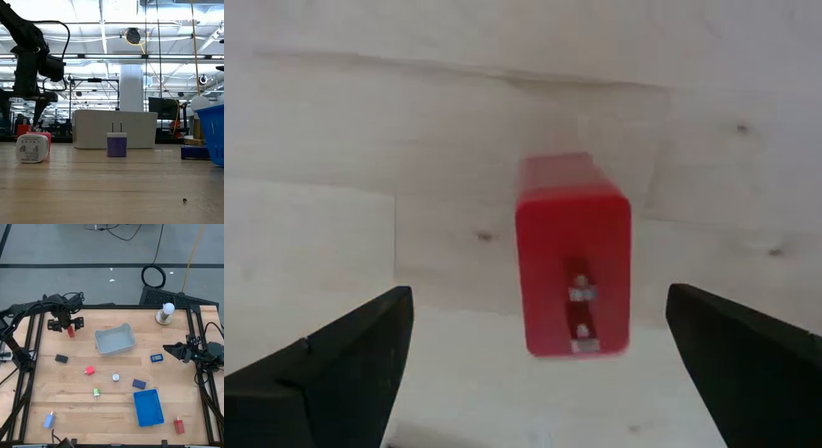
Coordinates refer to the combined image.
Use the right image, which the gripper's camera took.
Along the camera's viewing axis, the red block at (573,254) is 0.09 metres out.
